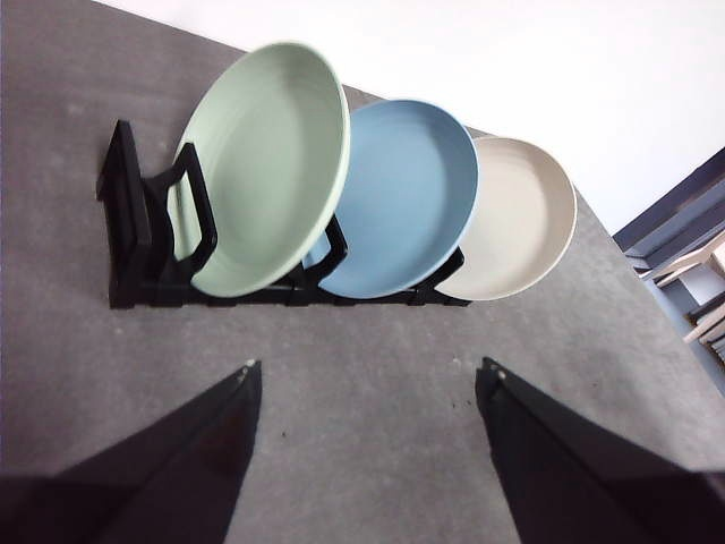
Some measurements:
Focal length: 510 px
**From the camera's view, compared with the green plate at (267, 129), is the blue plate at (403, 210) right or left?**
right

**As seen in this image, should the gripper go down or up to get clear of the green plate at (267, 129)?**
down

